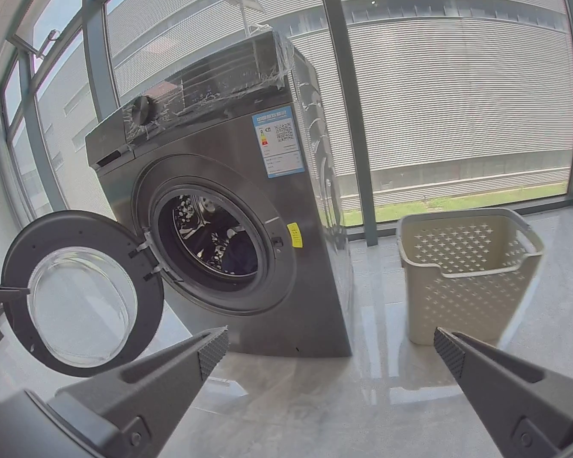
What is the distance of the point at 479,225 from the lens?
532 mm

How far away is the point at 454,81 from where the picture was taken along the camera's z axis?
2.336 feet

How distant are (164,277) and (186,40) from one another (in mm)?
1194

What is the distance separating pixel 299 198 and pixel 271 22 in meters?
1.023

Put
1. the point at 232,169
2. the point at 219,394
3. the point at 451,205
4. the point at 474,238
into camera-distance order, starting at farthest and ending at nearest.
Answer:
the point at 451,205
the point at 219,394
the point at 474,238
the point at 232,169

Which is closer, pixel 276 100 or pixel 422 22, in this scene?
pixel 276 100

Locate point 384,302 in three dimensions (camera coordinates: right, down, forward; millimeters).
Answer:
(367, 290, 778)

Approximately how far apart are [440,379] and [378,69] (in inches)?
46.97

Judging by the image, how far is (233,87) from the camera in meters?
0.316

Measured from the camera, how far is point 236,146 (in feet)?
1.226

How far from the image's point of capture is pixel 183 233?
63.8 cm

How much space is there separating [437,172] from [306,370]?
43.54 inches

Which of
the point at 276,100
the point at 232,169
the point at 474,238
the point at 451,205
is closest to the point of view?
the point at 276,100

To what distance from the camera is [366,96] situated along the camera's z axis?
2.850 feet

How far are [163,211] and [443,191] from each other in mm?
1280

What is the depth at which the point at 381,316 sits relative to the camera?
0.731 m

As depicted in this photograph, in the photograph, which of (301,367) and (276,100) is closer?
(276,100)

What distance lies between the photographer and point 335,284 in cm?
48.2

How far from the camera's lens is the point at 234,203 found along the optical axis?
44.5cm

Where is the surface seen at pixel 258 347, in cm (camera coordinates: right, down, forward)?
(-10.2, 39.6, 70.6)

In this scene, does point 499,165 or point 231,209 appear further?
point 499,165

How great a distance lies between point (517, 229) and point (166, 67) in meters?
1.724

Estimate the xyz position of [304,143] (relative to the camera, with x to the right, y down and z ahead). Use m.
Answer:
(0.027, -0.140, 0.348)
